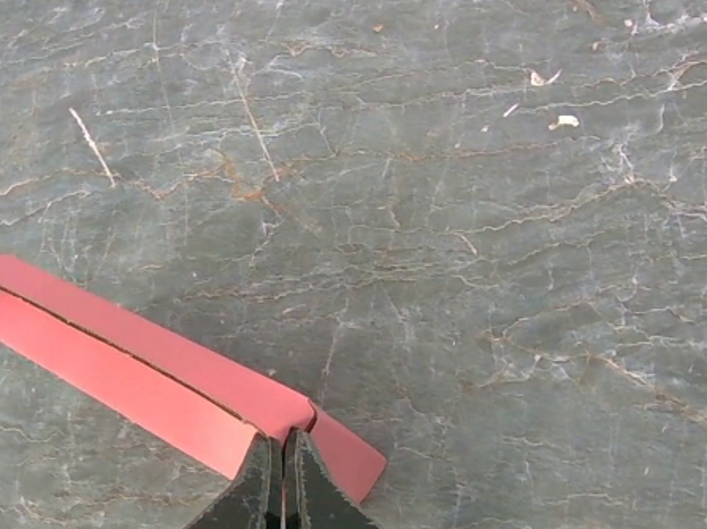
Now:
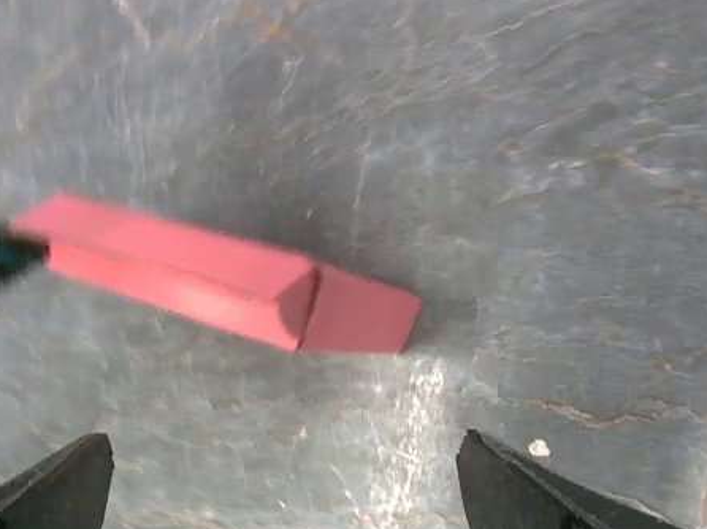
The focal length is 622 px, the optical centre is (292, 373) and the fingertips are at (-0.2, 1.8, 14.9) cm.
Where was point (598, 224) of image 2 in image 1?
[584, 419]
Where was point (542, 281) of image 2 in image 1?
[528, 471]
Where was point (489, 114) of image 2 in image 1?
[471, 301]
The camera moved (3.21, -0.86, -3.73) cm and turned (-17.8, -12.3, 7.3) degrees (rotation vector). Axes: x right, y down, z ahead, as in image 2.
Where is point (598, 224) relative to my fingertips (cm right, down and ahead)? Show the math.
Same point in image 1: (584, 419)
Lens distortion: small
With the camera's turn undone = (584, 419) rotated by (17.8, 12.3, -7.3) degrees = (776, 160)
Parallax in x = 776 - 598 = 178 px
Pixels from centre = 776 - 292 = 484 px
Depth = (focal length * move right - pixels from centre * move ahead) / parallax = (622 * 3.21 - 484 * (-3.73)) / 178 = (1996.62 - (-1805.32)) / 178 = 3801.94 / 178 = 21.4 cm
Right of the camera = (x - centre x) * depth / focal length = (598 - 292) * 21.4 / 622 = 10.5 cm
Down from the camera = (y - centre y) * depth / focal length = (224 - 373) * 21.4 / 622 = -5.1 cm
From the fingertips = (right, down, depth) - fingertips = (10.5, -5.1, 21.4) - (-0.2, 1.8, 14.9) = (10.7, -6.9, 6.5) cm
Between the fingers? no
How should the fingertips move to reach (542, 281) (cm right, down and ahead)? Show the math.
Same point in image 1: (528, 471)
Lens distortion: small
With the camera's turn undone = (528, 471) rotated by (17.8, 12.3, -7.3) degrees = (699, 232)
Parallax in x = 699 - 542 = 157 px
Pixels from centre = 699 - 292 = 407 px
Depth = (focal length * move right - pixels from centre * move ahead) / parallax = (622 * 3.21 - 407 * (-3.73)) / 157 = (1996.62 - (-1518.11)) / 157 = 3514.73 / 157 = 22.4 cm
Right of the camera = (x - centre x) * depth / focal length = (542 - 292) * 22.4 / 622 = 9.0 cm
Down from the camera = (y - centre y) * depth / focal length = (281 - 373) * 22.4 / 622 = -3.3 cm
From the fingertips = (right, down, depth) - fingertips = (9.0, -3.3, 22.4) - (-0.2, 1.8, 14.9) = (9.2, -5.1, 7.5) cm
Between the fingers? no
